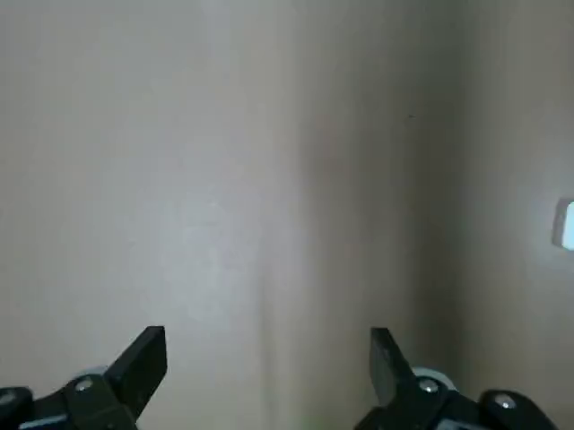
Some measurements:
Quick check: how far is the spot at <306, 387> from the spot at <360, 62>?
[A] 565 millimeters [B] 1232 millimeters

[A]

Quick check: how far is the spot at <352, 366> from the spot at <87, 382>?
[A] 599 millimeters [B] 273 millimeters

[A]

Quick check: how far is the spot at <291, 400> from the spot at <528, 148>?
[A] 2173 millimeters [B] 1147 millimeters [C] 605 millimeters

[C]

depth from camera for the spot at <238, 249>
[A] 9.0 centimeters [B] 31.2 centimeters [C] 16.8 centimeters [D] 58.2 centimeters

[D]

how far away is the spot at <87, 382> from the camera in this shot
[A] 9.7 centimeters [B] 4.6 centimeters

[A]

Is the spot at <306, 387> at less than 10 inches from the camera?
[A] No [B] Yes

[A]

